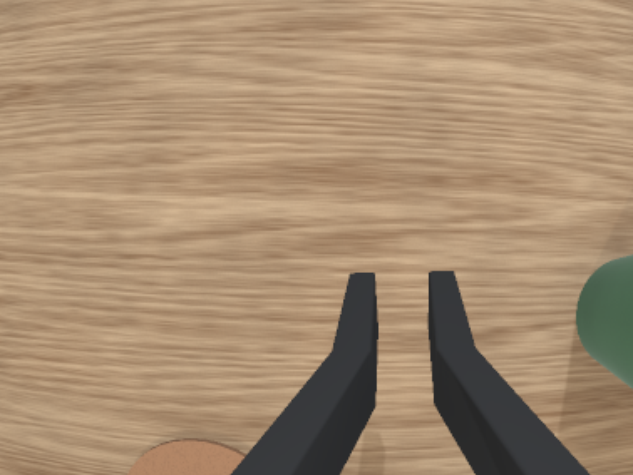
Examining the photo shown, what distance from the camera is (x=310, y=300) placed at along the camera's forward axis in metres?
0.259

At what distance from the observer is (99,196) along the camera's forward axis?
0.269 m

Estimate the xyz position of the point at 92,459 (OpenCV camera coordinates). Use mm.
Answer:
(-132, 125, 265)

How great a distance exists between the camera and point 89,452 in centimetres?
26.5

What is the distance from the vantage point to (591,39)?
0.254m

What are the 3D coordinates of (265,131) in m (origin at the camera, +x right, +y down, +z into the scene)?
(-0.027, -0.054, 0.264)

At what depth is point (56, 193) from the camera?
271mm

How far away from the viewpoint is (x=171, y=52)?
26.9 centimetres

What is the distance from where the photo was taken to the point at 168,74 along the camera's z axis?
0.269m

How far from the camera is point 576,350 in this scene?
249mm

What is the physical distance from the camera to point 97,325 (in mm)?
267

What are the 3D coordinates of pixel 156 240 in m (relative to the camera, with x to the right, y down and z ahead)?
(-0.084, 0.001, 0.266)
